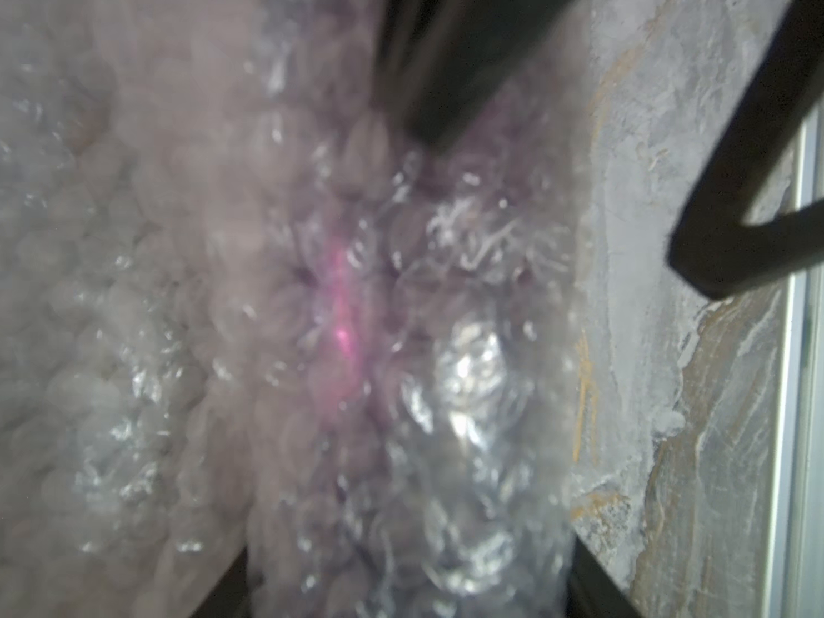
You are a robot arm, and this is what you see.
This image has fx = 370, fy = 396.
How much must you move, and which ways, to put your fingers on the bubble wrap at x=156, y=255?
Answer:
6.1 centimeters left, 5.5 centimeters up, 2.1 centimeters forward
